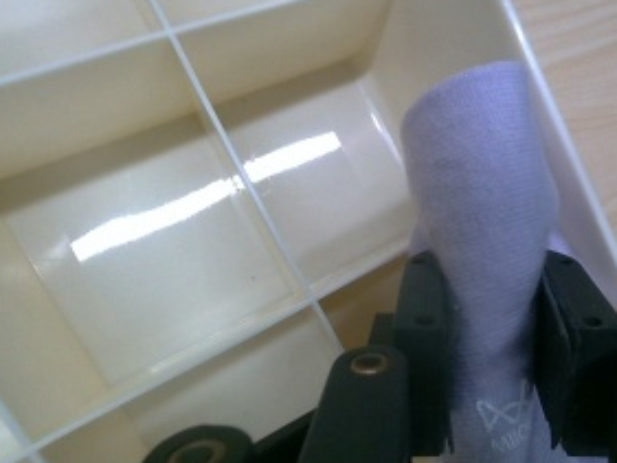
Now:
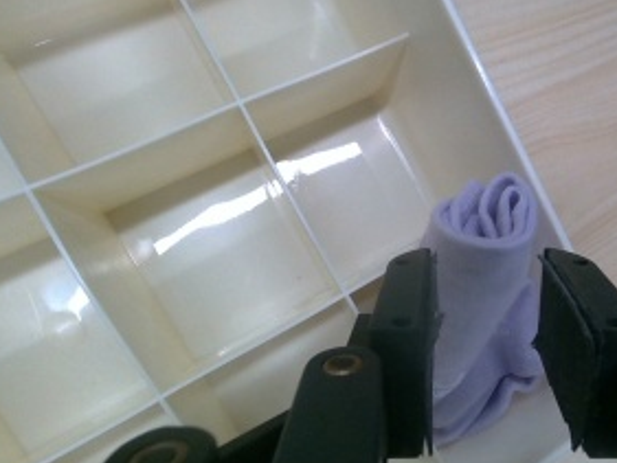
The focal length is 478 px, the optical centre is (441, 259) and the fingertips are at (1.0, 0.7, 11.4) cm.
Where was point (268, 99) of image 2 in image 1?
[210, 35]
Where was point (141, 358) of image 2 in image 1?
[7, 400]
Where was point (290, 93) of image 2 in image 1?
[240, 29]
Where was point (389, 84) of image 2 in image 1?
[372, 43]
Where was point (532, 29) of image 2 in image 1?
out of view
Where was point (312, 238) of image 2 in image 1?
[272, 229]
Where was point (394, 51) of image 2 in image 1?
out of view
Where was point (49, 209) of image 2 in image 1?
out of view
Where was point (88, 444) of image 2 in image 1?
out of view
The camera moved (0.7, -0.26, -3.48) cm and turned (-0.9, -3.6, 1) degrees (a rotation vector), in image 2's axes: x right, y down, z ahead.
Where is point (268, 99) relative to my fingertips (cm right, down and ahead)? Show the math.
In image 1: (210, 35)
Lens distortion: small
Corrected for the turn = (210, 35) rotated by (0.9, 3.6, -1) degrees = (241, 36)
Shift in y = 36 - 99 = -63 px
Pixels from centre = 36 - 259 = -223 px
Depth = (focal length · move down - pixels from centre · move ahead) / shift = (478 · (-0.26) - (-223) · (-3.48)) / (-63) = (-124.28 - 776.04) / (-63) = -900.32 / (-63) = 14.3 cm
Right of the camera = (x - centre x) · depth / focal length = (268 - 441) · 14.3 / 478 = -5.2 cm
Down from the camera = (y - centre y) · depth / focal length = (99 - 259) · 14.3 / 478 = -4.8 cm
From the fingertips = (right, down, depth) - fingertips = (-5.2, -4.8, 14.3) - (1.0, 0.7, 11.4) = (-6.2, -5.5, 2.9) cm
Would closing now pinch that exact spot? no
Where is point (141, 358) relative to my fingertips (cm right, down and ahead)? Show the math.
In image 1: (7, 400)
Lens distortion: small
Corrected for the turn = (7, 400) rotated by (0.9, 3.6, -1) degrees = (63, 392)
Shift in x = 63 - 141 = -78 px
Pixels from centre = 63 - 441 = -378 px
Depth = (focal length · move right - pixels from centre · move ahead) / shift = (478 · 0.7 - (-378) · (-3.48)) / (-78) = (334.6 - 1315.44) / (-78) = -980.84 / (-78) = 12.6 cm
Right of the camera = (x - centre x) · depth / focal length = (141 - 441) · 12.6 / 478 = -7.9 cm
Down from the camera = (y - centre y) · depth / focal length = (358 - 259) · 12.6 / 478 = 2.6 cm
From the fingertips = (right, down, depth) - fingertips = (-7.9, 2.6, 12.6) - (1.0, 0.7, 11.4) = (-8.9, 1.9, 1.2) cm
Would closing now pinch that exact spot? no
